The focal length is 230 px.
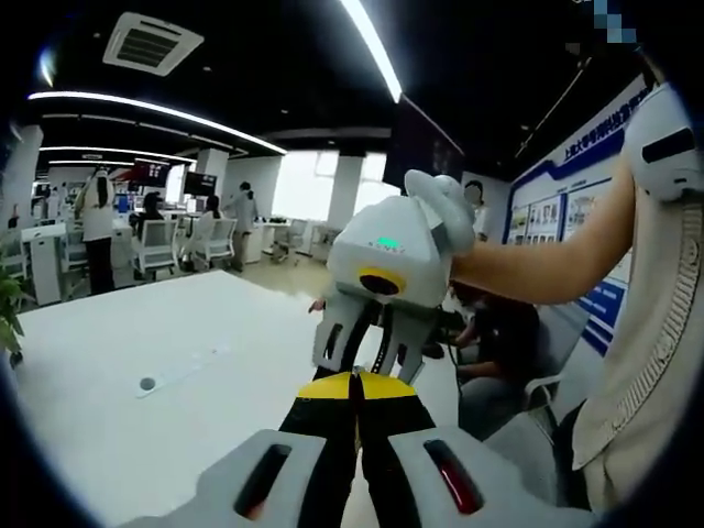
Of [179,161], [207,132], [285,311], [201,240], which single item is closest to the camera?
[285,311]

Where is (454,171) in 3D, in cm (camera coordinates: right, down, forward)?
(50.1, -47.6, 104.0)

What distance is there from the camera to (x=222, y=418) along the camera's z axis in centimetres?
31.0

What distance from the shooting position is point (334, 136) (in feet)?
13.987

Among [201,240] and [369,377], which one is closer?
[369,377]

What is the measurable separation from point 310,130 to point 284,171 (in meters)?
1.552

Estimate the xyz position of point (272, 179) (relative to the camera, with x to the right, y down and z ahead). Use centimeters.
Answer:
(-216.9, -220.0, 548.3)

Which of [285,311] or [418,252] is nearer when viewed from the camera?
[418,252]

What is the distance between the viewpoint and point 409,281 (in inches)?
4.73

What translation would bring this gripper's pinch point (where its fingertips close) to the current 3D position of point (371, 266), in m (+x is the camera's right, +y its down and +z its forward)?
(0.010, -0.050, -0.006)

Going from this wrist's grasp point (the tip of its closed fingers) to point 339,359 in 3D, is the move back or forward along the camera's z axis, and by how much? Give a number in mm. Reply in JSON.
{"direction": "forward", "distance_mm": 34}

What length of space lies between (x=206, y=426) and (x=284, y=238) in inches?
191.46

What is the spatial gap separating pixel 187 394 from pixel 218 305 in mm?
472

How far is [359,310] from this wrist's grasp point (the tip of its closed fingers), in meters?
0.043

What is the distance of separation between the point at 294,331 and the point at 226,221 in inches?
105.89

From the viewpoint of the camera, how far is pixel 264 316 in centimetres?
76.4

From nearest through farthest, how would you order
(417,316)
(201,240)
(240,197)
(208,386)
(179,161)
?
(417,316)
(208,386)
(201,240)
(240,197)
(179,161)

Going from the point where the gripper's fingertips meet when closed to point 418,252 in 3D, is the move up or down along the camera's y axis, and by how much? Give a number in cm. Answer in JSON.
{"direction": "up", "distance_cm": 5.7}

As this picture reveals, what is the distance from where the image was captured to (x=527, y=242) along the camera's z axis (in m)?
2.683

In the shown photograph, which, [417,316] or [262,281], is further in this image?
[262,281]

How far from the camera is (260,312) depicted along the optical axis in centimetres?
77.8

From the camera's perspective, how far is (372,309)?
16.8 centimetres

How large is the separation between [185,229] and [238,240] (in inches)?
38.00

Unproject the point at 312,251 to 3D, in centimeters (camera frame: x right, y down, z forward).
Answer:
(-94.3, -29.6, 504.2)

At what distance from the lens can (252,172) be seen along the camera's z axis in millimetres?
5597

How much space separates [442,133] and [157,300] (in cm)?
137.1

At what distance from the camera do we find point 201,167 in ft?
16.304
